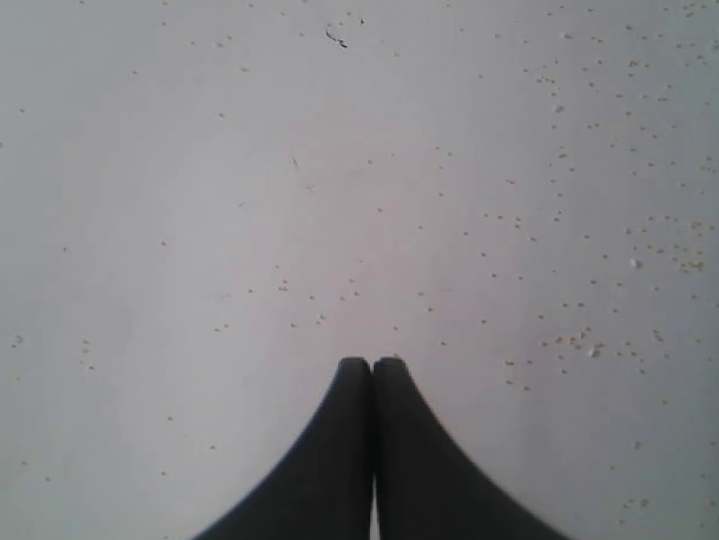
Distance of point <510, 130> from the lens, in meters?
0.298

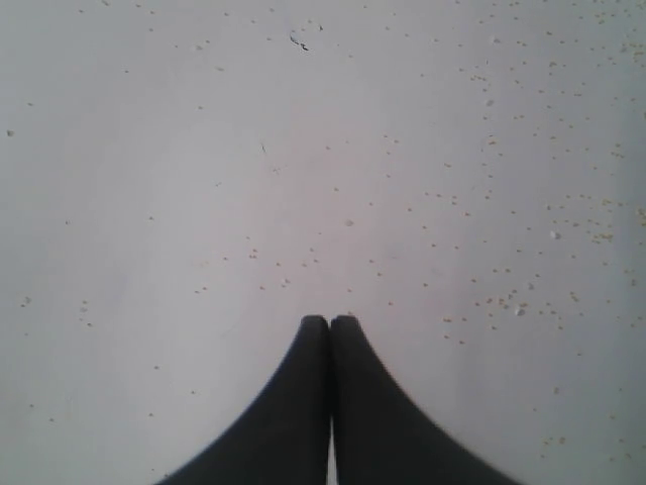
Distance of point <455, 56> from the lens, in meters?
0.305

